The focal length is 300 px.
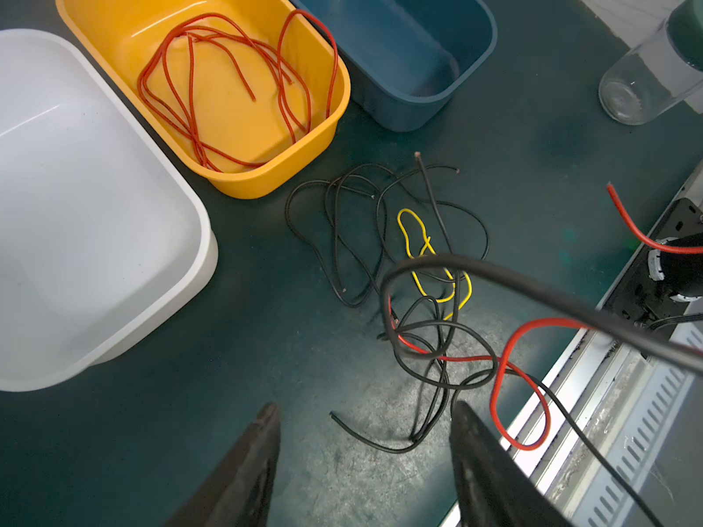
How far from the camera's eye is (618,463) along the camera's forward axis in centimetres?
28.1

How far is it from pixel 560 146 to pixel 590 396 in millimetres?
274

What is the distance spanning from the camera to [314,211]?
0.302 metres

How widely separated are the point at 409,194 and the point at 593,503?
32.8cm

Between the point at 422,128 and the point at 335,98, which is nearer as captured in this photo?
the point at 335,98

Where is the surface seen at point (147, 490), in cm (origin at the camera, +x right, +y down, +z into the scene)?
(-15.8, 16.5, 24.0)

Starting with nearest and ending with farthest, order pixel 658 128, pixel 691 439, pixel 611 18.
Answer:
pixel 691 439 < pixel 658 128 < pixel 611 18

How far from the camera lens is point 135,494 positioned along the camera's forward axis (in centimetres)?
23.9

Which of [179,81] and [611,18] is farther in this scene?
[611,18]

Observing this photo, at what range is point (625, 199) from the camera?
0.351 metres

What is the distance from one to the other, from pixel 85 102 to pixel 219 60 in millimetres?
129

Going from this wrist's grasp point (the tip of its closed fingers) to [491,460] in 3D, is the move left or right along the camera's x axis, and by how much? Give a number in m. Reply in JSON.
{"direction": "right", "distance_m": 0.029}

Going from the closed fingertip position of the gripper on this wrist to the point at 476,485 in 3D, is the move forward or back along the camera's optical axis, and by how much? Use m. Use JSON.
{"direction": "back", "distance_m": 0.018}

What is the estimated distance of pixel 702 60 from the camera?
282 millimetres

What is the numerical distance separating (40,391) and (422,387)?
316 mm

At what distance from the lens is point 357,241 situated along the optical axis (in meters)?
0.301

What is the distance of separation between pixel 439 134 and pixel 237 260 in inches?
10.22

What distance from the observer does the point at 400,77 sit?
0.345 m

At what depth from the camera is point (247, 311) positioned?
27.5 cm

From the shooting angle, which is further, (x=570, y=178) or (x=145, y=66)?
(x=570, y=178)

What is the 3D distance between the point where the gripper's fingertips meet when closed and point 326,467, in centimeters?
20.0

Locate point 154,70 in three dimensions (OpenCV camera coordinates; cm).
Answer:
(-20.4, -18.7, 30.8)

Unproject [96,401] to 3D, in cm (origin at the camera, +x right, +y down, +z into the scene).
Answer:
(-20.4, 10.4, 24.8)

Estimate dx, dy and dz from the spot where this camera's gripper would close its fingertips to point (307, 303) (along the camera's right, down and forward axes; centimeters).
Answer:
(-4.5, -1.3, 18.7)

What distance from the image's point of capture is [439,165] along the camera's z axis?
1.079 ft

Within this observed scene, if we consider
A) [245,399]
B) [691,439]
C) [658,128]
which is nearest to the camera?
[245,399]

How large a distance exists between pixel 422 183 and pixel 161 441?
328mm
